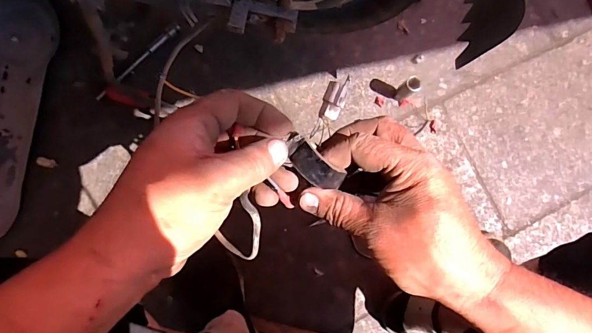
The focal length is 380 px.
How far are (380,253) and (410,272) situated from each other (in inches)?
0.87

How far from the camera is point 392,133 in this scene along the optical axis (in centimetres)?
28.9

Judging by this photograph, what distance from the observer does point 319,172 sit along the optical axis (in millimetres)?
269

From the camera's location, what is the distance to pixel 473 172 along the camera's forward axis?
751 mm

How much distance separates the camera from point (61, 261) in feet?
0.65

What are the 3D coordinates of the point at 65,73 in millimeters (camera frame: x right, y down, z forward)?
(-415, -168, 688)

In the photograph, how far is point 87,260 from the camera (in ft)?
0.65

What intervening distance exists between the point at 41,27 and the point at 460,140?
32.87 inches

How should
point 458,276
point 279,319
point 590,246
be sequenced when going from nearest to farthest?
point 458,276, point 590,246, point 279,319

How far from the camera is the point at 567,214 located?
76.5 cm

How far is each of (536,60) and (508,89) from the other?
0.10 metres

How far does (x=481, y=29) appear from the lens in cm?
47.9

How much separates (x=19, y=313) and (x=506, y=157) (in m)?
0.81

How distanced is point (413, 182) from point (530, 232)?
2.173 feet

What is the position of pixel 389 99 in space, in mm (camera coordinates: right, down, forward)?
(190, -137, 758)

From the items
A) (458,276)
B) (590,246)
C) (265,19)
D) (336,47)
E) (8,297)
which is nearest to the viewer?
(8,297)

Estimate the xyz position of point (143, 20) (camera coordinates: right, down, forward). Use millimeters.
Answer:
(-286, -275, 709)

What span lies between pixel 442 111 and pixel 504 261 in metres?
0.58

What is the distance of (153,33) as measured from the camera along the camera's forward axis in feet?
2.36

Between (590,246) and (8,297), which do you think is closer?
(8,297)

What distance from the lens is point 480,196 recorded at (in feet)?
2.45

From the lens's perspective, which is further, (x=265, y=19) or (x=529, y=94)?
(x=529, y=94)

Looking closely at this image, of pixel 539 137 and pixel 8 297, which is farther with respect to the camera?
pixel 539 137
